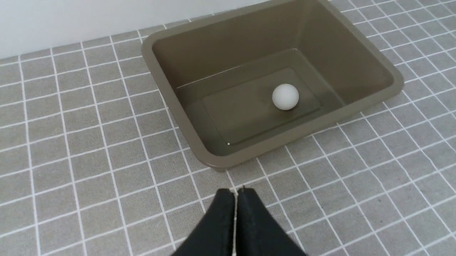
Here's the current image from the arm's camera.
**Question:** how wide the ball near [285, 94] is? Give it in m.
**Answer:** Around 0.039 m.

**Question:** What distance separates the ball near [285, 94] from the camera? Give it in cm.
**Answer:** Around 47.9 cm.

